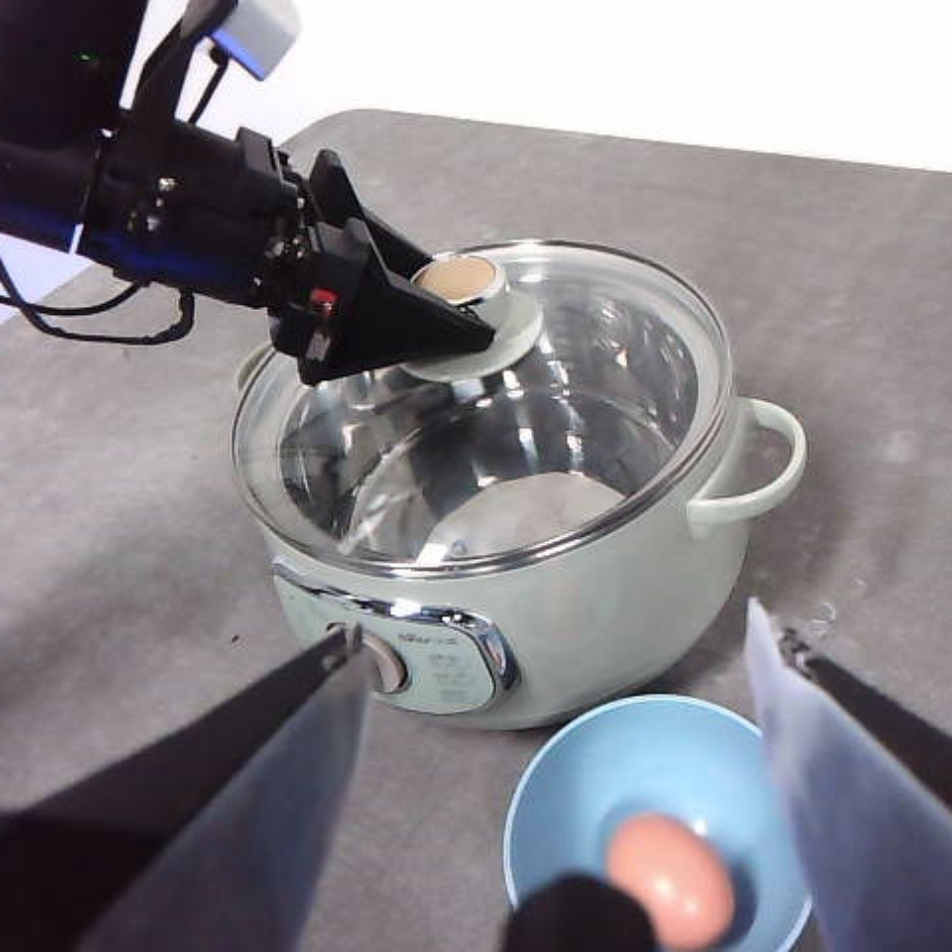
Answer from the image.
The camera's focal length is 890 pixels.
Switching sharp focus from the lid to the egg at (661, 863), should the focus distance move nearer or farther? Answer: nearer
If you tore the picture into two strips with a vertical tear separating the lid from the egg at (661, 863), which strip would the lid be on, the left or right strip? Answer: left
A scanner reads this picture one horizontal line at a time, beginning with the top line. Which of the lid or the egg at (661, 863) does it reach first? Answer: the lid
To bring the camera into contact with one of the egg at (661, 863) or the lid, which needs more travel? Answer: the lid
With y measured downward from the top of the image, whose center has the lower y number, the egg at (661, 863) or the lid? Answer: the lid
If the image were wrongly displayed as its mirror image, which way would one look from the lid to find the egg at (661, 863), left or right? Answer: left
